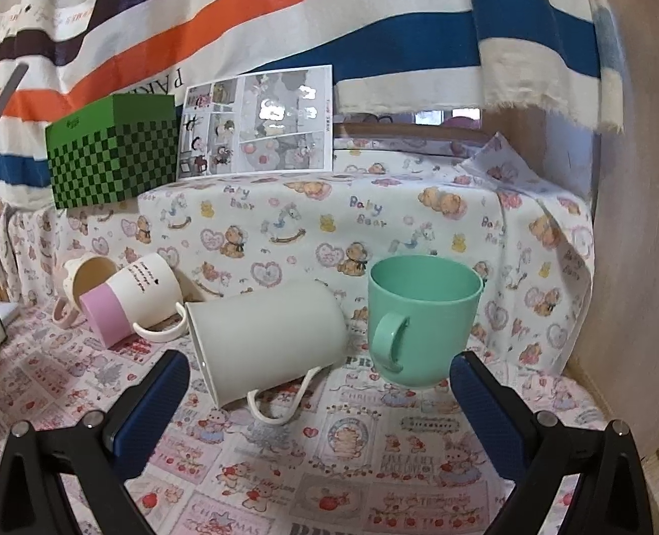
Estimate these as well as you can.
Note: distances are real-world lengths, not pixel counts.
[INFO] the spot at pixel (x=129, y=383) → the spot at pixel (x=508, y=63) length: 40.6 centimetres
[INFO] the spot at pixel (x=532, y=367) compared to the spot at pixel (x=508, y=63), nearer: the spot at pixel (x=508, y=63)
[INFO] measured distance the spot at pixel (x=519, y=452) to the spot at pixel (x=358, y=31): 39.0 centimetres
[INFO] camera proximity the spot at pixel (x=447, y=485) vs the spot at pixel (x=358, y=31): the spot at pixel (x=447, y=485)
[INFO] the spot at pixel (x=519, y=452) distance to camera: 5.7 centimetres
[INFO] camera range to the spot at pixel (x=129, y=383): 22.4 centimetres
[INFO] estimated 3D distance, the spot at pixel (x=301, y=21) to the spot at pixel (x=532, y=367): 54.6 centimetres
